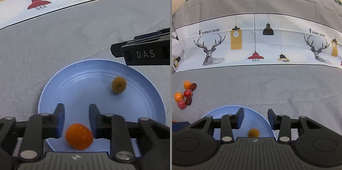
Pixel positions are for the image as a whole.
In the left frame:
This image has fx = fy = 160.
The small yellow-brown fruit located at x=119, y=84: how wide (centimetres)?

2.6

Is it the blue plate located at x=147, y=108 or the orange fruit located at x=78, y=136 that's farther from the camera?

blue plate

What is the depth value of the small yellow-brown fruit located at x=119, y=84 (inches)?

10.5

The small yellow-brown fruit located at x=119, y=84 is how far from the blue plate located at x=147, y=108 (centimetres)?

6.6

